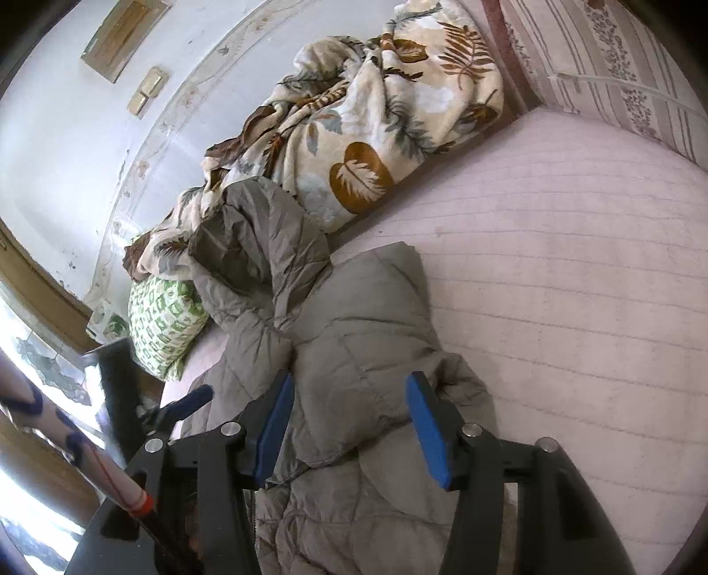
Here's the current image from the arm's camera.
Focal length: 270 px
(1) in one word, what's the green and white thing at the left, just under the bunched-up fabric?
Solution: pillow
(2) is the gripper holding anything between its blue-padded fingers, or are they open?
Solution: open, not gripping anything
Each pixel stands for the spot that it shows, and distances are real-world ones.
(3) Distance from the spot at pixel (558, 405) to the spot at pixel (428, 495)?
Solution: 0.113 metres
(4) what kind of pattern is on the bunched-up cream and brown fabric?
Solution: leaves and ferns
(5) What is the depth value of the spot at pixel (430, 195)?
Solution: 0.405 metres
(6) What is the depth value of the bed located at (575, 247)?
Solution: 0.194 metres
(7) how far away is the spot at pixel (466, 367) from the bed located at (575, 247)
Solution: 0.167 metres
